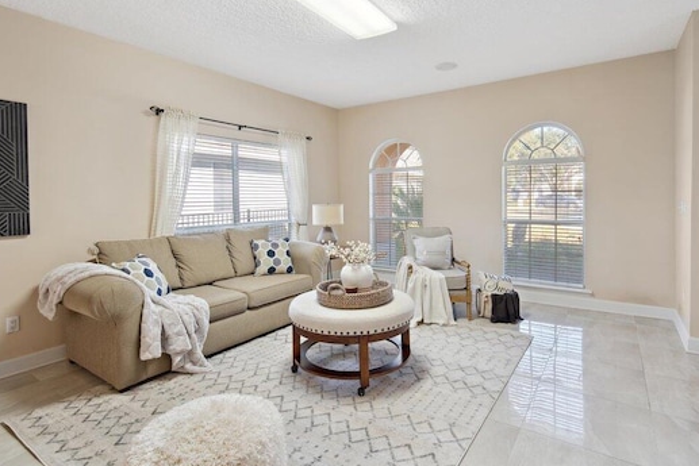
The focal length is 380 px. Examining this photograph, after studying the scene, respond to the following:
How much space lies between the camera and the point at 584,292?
13.9 ft

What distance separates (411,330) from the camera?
149 inches

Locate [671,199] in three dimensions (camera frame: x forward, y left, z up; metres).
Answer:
(3.72, -3.26, 0.34)

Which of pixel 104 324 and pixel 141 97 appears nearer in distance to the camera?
pixel 104 324

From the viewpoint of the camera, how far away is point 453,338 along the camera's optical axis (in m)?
3.53

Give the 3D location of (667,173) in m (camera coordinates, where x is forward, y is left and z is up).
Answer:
(3.72, -3.23, 0.61)

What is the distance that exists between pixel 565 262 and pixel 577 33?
2.46 metres

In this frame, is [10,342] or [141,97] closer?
[10,342]

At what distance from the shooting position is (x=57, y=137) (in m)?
3.20

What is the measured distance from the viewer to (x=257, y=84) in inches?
187

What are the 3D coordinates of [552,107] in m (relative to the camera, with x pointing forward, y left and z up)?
(4.29, -2.36, 1.46)

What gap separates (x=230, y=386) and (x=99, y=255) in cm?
159

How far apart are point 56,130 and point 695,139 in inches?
202

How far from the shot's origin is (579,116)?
4.14 m

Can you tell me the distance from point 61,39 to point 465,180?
4.35 m

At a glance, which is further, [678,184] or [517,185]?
[517,185]

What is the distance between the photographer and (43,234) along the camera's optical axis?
10.4 feet

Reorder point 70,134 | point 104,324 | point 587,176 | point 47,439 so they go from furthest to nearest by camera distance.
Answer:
point 587,176, point 70,134, point 104,324, point 47,439

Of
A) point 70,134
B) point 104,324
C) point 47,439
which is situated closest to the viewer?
point 47,439

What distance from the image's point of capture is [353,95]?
525cm

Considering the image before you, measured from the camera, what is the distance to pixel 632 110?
3.84 m

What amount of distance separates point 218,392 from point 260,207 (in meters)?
2.66

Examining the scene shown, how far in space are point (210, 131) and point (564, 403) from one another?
161 inches
